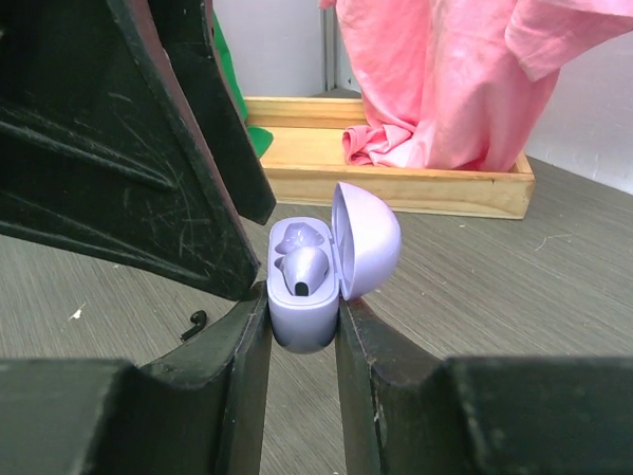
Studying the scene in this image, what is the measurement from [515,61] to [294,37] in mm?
551

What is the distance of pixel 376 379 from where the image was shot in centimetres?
6.5

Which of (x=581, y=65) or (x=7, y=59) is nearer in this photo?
(x=7, y=59)

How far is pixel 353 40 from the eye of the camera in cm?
57.6

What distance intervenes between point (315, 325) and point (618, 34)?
1.119ft

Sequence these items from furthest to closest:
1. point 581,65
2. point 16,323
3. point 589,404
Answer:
point 581,65, point 16,323, point 589,404

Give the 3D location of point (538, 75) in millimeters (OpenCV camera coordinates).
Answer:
(186, -136, 350)

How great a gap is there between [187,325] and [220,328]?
0.968ft

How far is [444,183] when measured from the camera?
0.47 meters

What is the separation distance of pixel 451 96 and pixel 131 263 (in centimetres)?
40.0

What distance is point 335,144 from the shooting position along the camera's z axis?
0.65 metres

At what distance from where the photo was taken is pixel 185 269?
112 mm

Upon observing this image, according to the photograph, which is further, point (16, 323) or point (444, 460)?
point (16, 323)

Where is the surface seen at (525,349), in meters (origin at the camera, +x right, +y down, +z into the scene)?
(0.172, 0.092, 0.341)

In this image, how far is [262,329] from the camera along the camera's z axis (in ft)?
0.38

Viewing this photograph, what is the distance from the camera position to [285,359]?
34.2 cm

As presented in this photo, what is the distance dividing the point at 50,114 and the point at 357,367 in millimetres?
89

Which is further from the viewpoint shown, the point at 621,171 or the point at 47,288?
the point at 621,171

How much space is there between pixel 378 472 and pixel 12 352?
408 mm

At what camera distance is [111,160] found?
0.10m

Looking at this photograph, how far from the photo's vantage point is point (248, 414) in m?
0.09

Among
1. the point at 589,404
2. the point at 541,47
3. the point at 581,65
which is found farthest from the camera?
the point at 581,65

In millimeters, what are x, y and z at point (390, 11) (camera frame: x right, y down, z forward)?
(95, -291, 536)
